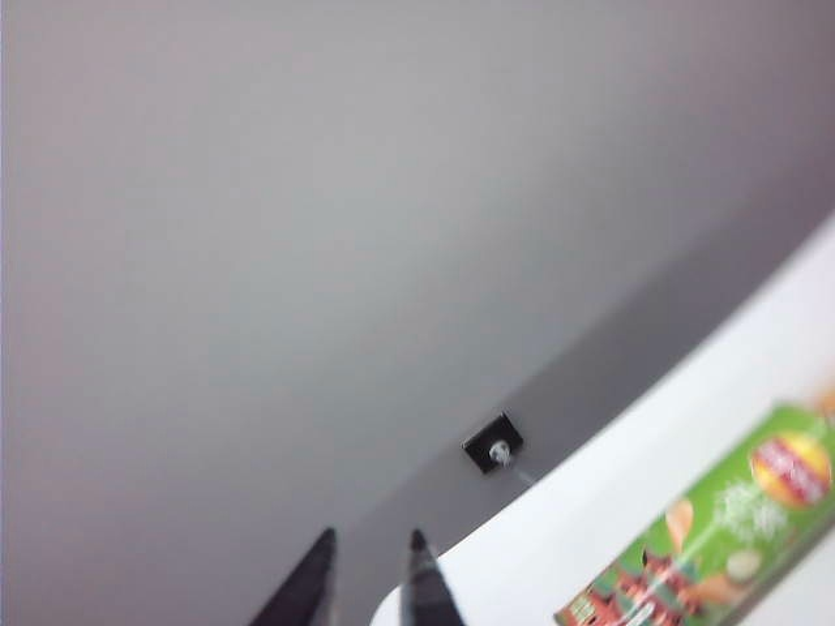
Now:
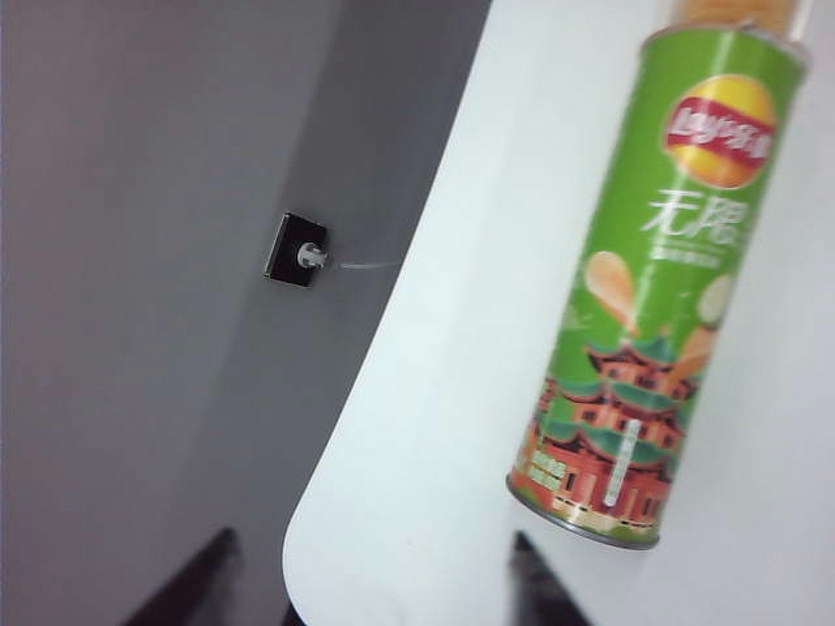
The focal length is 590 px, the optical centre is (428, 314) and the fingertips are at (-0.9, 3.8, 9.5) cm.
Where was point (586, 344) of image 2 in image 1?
[645, 545]
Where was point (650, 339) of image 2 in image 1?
[686, 561]
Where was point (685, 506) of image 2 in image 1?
out of view
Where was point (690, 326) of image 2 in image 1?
[716, 569]
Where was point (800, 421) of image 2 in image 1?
out of view
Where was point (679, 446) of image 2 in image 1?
out of view
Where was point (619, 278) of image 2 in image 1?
[685, 517]
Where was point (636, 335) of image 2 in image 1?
[678, 554]
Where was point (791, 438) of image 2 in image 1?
out of view
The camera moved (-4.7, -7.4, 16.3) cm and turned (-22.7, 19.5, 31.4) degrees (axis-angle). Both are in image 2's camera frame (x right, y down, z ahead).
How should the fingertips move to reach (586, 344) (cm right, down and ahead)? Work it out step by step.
Same point in image 1: (645, 545)
Lens distortion: small
Corrected for the turn = (645, 545) rotated by (22.7, -19.5, -31.4) degrees = (455, 224)
Parallax in x = 455 - 586 = -131 px
Pixels from centre = 455 - 428 = 27 px
Depth = (focal length * move right - pixels from centre * move ahead) / parallax = (590 * (-4.7) - 27 * 16.3) / (-131) = (-2773 - 440.1) / (-131) = -3213.1 / (-131) = 24.5 cm
Right of the camera = (x - centre x) * depth / focal length = (586 - 428) * 24.5 / 590 = 6.6 cm
Down from the camera = (y - centre y) * depth / focal length = (344 - 314) * 24.5 / 590 = 1.2 cm
Offset = (right, down, depth) - fingertips = (6.6, 1.2, 24.5) - (-0.9, 3.8, 9.5) = (7.5, -2.6, 15.0) cm
Between the fingers? no
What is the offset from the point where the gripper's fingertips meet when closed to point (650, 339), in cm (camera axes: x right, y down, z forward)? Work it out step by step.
Same point in image 1: (686, 561)
Lens distortion: small
Corrected for the turn = (686, 561) rotated by (22.7, -19.5, -31.4) degrees = (489, 217)
Parallax in x = 489 - 650 = -161 px
Pixels from centre = 489 - 428 = 61 px
Depth = (focal length * move right - pixels from centre * move ahead) / parallax = (590 * (-4.7) - 61 * 16.3) / (-161) = (-2773 - 994.3) / (-161) = -3767.3 / (-161) = 23.4 cm
Right of the camera = (x - centre x) * depth / focal length = (650 - 428) * 23.4 / 590 = 8.8 cm
Down from the camera = (y - centre y) * depth / focal length = (339 - 314) * 23.4 / 590 = 1.0 cm
Offset = (right, down, depth) - fingertips = (8.8, 1.0, 23.4) - (-0.9, 3.8, 9.5) = (9.7, -2.8, 13.9) cm
Between the fingers? no
